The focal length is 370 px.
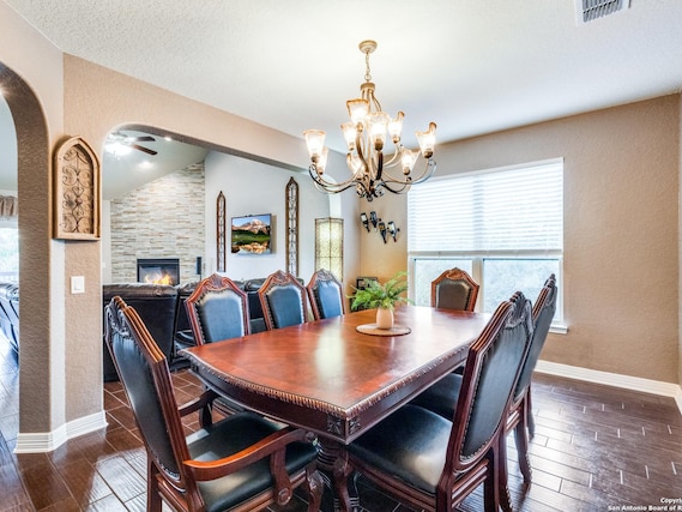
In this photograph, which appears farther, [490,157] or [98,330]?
[490,157]

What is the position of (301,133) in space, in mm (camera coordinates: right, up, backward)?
(-464, 1415, -4207)

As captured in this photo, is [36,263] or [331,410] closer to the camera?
[331,410]

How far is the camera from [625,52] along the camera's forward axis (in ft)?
8.63

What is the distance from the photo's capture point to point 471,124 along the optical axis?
4.02m

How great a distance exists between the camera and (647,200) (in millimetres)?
3475

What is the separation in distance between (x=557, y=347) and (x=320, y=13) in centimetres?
385

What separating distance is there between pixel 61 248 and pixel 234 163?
5.19 meters

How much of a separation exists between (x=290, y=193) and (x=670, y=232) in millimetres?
4918

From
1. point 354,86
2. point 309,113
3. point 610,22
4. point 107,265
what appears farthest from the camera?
point 107,265

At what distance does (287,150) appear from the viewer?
4.20 meters

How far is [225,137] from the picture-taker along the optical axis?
3524 millimetres

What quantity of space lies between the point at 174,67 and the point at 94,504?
2.83 metres

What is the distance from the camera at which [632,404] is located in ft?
10.4

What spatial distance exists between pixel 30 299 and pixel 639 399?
4.84 m

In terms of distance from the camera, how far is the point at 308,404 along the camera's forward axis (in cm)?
126

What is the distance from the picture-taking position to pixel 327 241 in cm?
515

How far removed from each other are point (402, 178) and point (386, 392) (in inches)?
162

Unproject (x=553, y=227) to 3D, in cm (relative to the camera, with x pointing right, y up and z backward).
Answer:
(226, 31, -400)

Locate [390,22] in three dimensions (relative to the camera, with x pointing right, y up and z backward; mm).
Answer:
(292, 1411, -2216)

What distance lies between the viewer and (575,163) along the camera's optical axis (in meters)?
3.84

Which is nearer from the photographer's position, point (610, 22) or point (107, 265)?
point (610, 22)

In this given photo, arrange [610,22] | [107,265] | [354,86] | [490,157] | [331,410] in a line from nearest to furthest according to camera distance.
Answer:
[331,410] < [610,22] < [354,86] < [490,157] < [107,265]
